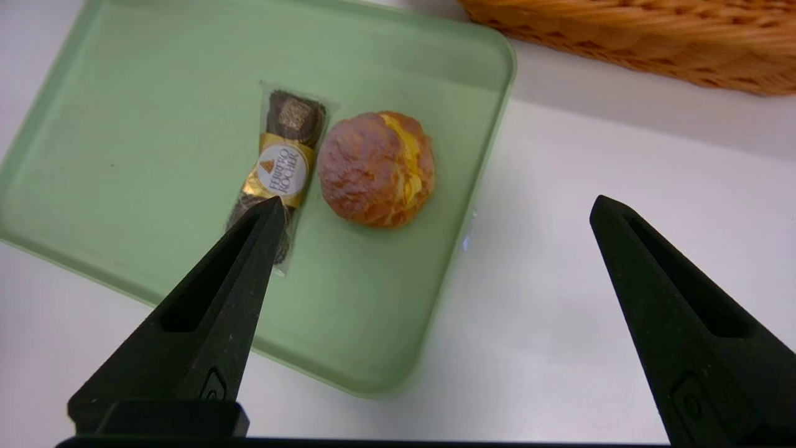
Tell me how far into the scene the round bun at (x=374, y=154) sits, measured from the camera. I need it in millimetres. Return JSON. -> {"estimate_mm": 232}
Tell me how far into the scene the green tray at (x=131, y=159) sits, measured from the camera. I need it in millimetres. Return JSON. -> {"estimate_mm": 327}
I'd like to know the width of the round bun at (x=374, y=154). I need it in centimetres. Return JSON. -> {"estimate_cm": 7.2}
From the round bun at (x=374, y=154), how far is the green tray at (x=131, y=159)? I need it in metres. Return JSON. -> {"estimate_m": 0.227}
